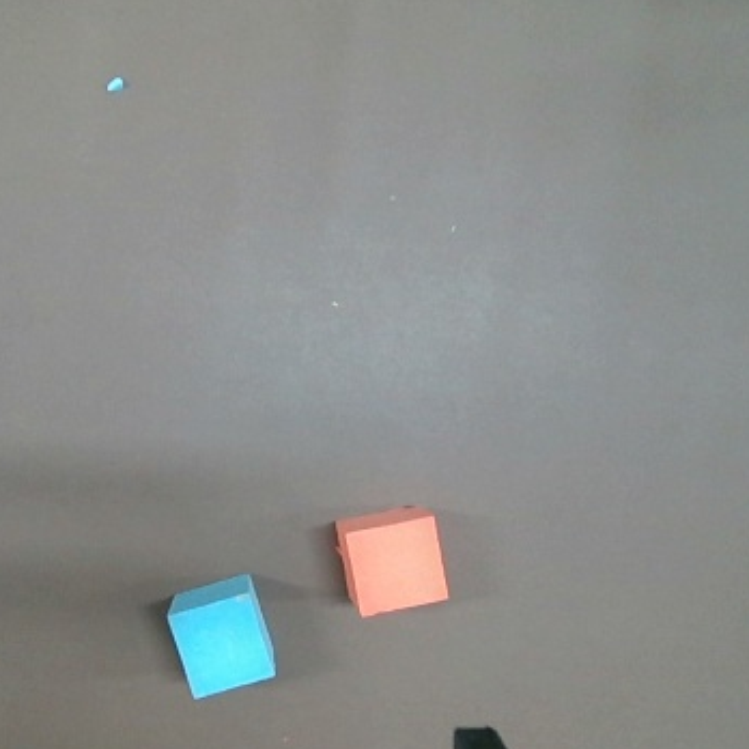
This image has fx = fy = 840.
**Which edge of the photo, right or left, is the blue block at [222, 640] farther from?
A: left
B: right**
B

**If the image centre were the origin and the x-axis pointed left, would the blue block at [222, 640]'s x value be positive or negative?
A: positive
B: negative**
A

